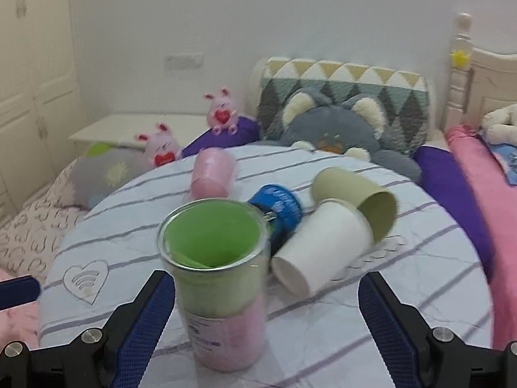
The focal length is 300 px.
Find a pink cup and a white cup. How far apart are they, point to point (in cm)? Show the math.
Pink cup: pixel (213, 179), depth ≈ 39.2 cm
White cup: pixel (336, 235), depth ≈ 27.7 cm
Offset in the image plane ≈ 15.0 cm
Depth offset = 39.2 − 27.7 = 11.5 cm
Total distance = √(offset in the image plane² + depth offset²) = √(15.0² + 11.5²) = 18.9 cm
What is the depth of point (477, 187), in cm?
72.3
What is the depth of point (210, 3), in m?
1.16
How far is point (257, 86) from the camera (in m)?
1.15
